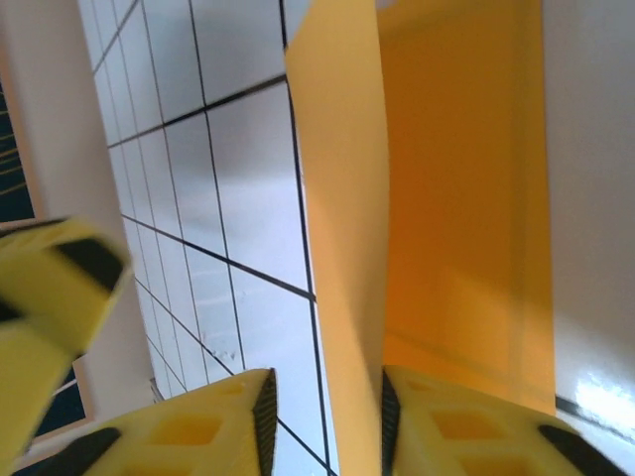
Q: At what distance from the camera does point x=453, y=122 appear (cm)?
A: 10.7
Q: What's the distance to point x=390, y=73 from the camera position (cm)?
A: 12.1
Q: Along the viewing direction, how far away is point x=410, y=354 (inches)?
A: 5.5
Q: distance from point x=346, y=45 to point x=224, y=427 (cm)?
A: 11.1
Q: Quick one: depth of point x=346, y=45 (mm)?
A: 122
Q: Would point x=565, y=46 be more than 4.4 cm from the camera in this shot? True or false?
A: True.
